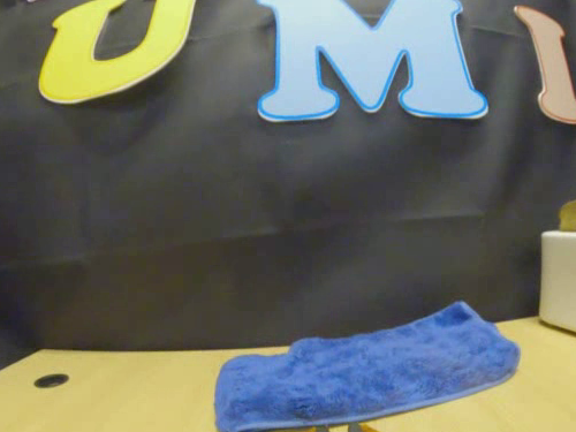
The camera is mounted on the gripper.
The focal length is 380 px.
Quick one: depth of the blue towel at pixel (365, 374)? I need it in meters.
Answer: 0.343 m
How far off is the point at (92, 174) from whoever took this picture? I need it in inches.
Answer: 20.8 in
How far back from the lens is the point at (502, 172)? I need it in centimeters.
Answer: 52.6 cm
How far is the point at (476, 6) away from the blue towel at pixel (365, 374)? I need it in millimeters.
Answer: 751 mm
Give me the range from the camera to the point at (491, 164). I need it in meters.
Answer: 0.526 m
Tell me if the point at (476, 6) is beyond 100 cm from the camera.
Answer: No
